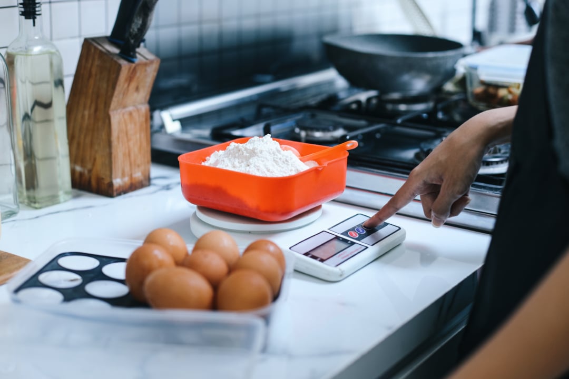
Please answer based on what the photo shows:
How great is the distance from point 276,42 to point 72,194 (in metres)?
0.85

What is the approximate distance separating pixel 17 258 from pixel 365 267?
0.45m

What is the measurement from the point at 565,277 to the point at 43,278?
0.52 m

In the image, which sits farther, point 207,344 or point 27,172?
point 27,172

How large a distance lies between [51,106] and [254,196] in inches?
14.7

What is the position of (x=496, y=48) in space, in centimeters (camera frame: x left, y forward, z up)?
(-58, 177, 39)

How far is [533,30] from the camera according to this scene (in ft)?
8.30

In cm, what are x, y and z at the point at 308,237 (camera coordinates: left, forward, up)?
(-3, 89, -7)

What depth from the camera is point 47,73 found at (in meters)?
0.99

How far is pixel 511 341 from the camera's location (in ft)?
1.84

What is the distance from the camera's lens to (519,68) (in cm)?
148

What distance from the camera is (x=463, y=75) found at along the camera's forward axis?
1700 mm

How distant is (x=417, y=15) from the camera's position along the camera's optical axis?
1938mm

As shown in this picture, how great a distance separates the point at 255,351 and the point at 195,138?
0.73 meters

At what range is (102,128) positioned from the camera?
1.06 meters

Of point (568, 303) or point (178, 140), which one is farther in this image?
point (178, 140)

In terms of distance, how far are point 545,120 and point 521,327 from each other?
0.20m

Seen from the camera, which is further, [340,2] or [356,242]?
[340,2]

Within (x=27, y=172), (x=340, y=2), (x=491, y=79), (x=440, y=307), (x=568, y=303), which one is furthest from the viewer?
(x=340, y=2)

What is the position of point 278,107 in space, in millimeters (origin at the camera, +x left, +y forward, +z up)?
(13, 1435, 181)

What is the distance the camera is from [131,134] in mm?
1082

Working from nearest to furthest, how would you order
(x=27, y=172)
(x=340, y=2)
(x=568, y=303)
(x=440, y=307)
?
(x=568, y=303) → (x=440, y=307) → (x=27, y=172) → (x=340, y=2)

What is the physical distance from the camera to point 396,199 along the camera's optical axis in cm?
91
